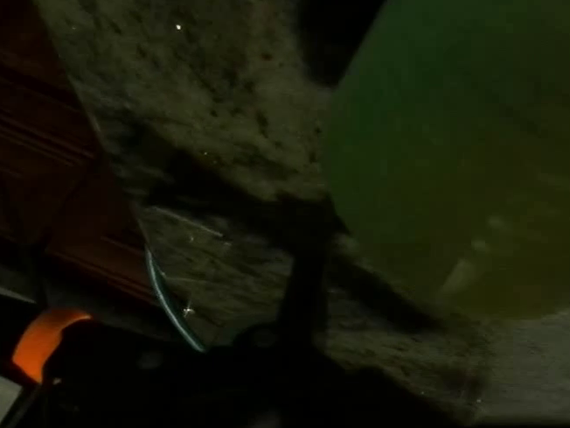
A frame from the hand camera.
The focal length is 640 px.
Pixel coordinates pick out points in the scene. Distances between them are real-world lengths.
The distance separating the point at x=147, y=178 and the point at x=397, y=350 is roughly 19 centimeters.
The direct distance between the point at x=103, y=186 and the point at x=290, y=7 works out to 77 centimeters.
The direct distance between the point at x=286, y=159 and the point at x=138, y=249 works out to 64 centimeters.
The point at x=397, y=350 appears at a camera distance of 42 centimeters.
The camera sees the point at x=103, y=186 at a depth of 91 centimeters.
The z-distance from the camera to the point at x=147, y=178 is 35 centimeters.
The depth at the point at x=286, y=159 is 27 centimeters.
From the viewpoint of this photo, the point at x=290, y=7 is 19 centimeters away.
